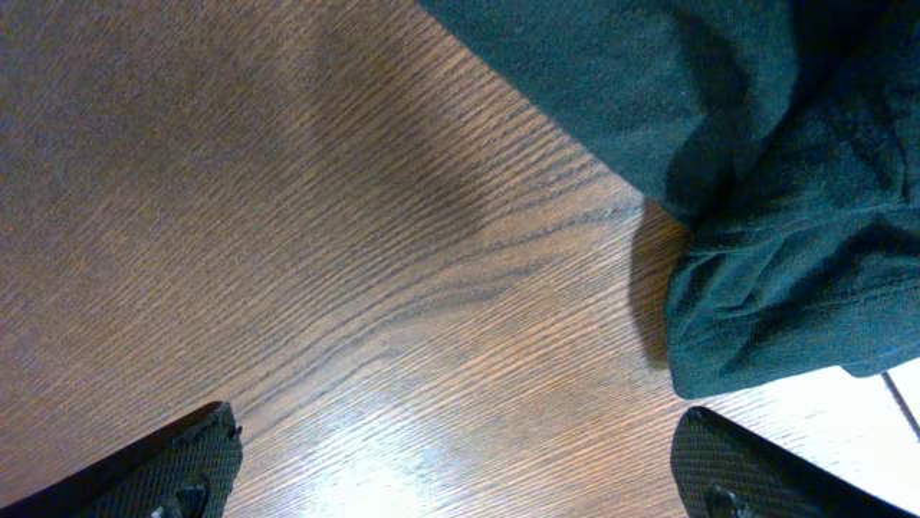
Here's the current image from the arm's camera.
### In the gripper's own frame, what's the up/down move from the current aim to the dark garment at [739, 100]? In m, please. Round it.
0.06 metres up.

### Tell me if the dark garment at [739, 100] is further right than the fingers. Return a boolean.
True

### How much farther forward along the approach axis is the dark garment at [739, 100] than the fingertips? In m, please. Round it.
0.05 metres.

